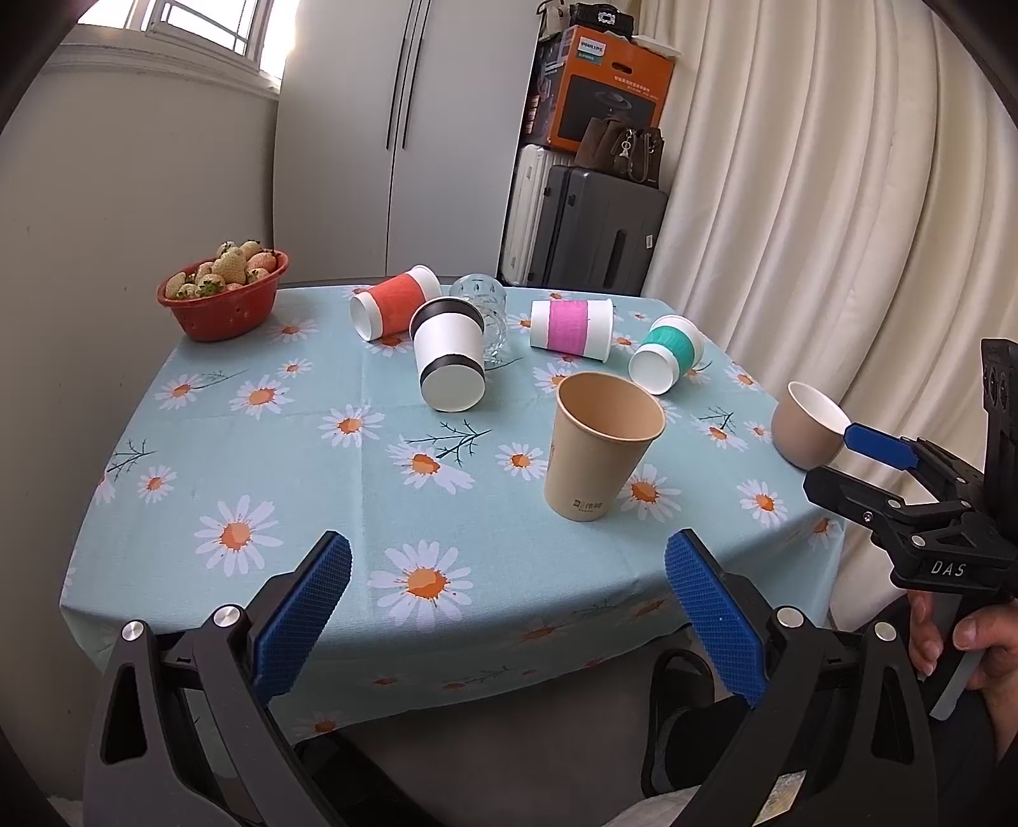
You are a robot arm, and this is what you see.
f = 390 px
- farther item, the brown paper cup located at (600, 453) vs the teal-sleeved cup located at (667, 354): The teal-sleeved cup.
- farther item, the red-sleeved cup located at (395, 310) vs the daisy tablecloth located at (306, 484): The red-sleeved cup.
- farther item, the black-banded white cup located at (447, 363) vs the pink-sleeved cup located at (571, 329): The pink-sleeved cup.
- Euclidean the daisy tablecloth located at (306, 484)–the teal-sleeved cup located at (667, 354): 36.6 centimeters.
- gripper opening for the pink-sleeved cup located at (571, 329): 6.3 centimeters.
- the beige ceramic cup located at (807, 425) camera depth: 33.0 centimeters.
